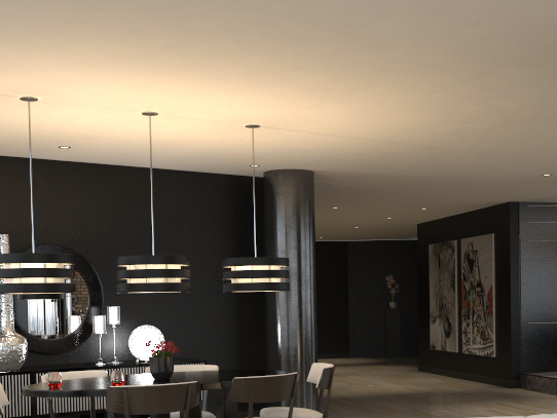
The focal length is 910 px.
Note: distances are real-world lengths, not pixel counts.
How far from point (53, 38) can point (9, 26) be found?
0.27 metres

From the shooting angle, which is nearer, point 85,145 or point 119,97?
point 119,97

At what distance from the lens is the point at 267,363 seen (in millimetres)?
9771

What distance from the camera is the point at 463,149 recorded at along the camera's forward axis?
864 cm

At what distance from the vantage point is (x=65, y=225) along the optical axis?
29.4 ft

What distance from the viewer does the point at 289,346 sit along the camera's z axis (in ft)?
31.4

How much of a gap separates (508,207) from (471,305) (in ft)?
6.23

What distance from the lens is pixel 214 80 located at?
5.94 meters

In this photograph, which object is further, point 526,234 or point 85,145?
point 526,234

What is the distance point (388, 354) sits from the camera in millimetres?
20576

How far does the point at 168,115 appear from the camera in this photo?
6.99 m

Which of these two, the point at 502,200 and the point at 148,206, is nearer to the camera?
the point at 148,206

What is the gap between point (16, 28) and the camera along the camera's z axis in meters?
4.84

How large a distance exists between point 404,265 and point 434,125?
13786 mm

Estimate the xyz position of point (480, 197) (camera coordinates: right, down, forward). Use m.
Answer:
(2.82, -0.16, 12.69)

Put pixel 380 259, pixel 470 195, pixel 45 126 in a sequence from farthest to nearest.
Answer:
pixel 380 259 → pixel 470 195 → pixel 45 126

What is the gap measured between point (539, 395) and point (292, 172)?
489 cm

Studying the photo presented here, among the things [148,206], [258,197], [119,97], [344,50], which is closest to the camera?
[344,50]

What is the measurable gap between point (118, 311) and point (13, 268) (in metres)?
2.93

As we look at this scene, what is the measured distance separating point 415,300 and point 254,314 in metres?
11.4

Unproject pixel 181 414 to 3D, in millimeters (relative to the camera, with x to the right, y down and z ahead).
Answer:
(-714, 1499, 6547)

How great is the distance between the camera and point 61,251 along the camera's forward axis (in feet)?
29.2

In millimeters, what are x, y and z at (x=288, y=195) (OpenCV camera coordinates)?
(107, -134, 9740)
